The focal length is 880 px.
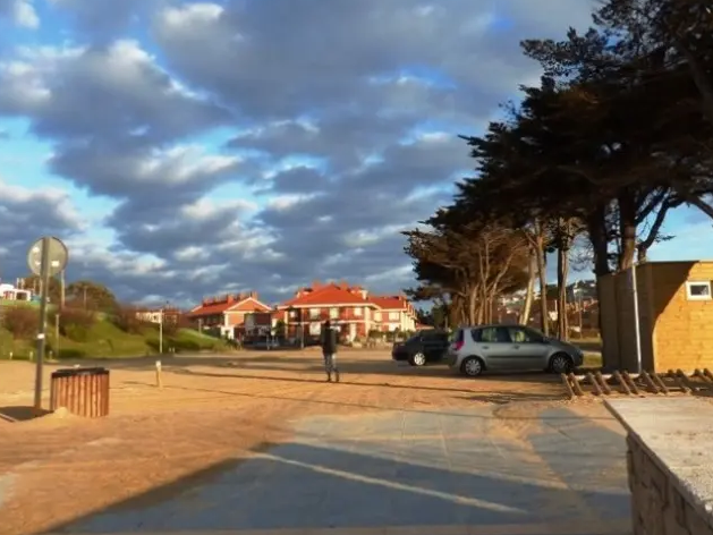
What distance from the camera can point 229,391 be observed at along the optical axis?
22047mm

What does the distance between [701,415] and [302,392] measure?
1615 cm

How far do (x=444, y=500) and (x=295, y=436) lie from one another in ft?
16.8

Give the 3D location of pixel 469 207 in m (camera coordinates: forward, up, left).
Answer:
(28.84, 1.96, -3.74)

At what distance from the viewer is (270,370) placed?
33444mm

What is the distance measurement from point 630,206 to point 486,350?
6.91 metres

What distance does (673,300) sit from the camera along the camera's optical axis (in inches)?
868

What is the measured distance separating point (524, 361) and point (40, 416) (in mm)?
14337

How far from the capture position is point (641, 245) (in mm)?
30948

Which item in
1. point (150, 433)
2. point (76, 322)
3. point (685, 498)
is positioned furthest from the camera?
point (76, 322)

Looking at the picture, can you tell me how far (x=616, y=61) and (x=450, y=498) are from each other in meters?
17.0

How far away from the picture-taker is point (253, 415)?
15.8 metres

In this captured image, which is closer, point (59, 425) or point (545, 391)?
point (59, 425)

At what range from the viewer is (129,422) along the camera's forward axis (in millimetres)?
14766

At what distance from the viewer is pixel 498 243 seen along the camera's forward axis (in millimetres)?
50653

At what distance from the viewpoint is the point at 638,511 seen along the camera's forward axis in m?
5.14

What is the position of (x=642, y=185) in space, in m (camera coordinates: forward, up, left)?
(24.82, 2.35, -8.18)

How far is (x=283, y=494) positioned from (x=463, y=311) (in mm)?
59314

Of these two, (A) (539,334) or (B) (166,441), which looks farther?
(A) (539,334)

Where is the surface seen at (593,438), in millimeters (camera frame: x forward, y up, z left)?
(10976, -2158, -2995)

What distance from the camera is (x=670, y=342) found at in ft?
72.1

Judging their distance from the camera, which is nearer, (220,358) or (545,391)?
(545,391)

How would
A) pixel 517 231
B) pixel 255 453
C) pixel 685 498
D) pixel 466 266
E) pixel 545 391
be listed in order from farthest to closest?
1. pixel 466 266
2. pixel 517 231
3. pixel 545 391
4. pixel 255 453
5. pixel 685 498
